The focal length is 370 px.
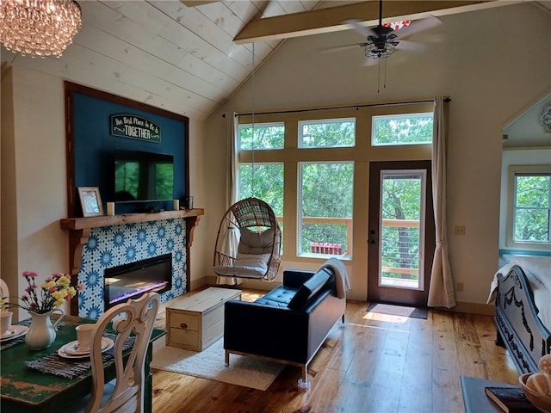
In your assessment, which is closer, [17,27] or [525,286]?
[17,27]

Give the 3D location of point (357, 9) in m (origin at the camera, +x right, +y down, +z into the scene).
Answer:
(0.87, -2.08, 3.89)

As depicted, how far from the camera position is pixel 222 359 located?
11.5 ft

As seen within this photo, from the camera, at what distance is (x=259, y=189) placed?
601cm

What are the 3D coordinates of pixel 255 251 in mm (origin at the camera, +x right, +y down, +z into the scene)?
(-278, 622, 5090)

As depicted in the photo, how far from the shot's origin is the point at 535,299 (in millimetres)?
2676

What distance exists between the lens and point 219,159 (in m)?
6.20

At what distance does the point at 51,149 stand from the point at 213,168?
2828mm

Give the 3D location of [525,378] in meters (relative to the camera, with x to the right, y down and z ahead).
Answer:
(0.98, 0.67, 1.44)

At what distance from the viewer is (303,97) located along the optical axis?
5609 millimetres

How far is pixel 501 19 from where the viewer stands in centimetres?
465

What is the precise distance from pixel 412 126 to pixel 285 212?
87.8 inches

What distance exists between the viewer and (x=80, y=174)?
3982 mm

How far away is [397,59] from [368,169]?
1.54 metres

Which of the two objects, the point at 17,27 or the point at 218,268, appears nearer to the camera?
the point at 17,27

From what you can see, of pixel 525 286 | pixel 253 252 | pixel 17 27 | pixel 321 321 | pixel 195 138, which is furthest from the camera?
pixel 195 138

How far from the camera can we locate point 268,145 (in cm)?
589

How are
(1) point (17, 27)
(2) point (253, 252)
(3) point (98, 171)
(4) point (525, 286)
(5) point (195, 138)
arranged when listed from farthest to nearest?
(5) point (195, 138) → (2) point (253, 252) → (3) point (98, 171) → (4) point (525, 286) → (1) point (17, 27)

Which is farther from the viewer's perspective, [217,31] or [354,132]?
[354,132]

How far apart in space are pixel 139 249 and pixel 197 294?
1.17m

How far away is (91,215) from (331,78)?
12.2 ft

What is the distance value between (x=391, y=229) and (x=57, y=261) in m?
4.15

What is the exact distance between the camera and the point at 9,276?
3.42 m
